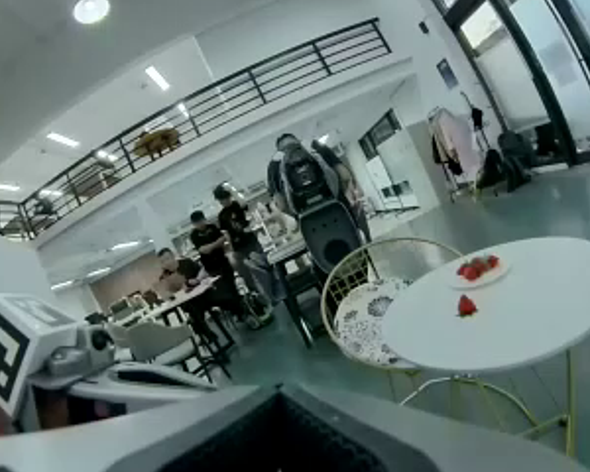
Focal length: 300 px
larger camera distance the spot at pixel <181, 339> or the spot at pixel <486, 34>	spot at pixel <486, 34>
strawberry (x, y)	<465, 305>
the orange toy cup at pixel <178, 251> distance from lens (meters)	Not in frame.
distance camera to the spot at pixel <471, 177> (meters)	4.2
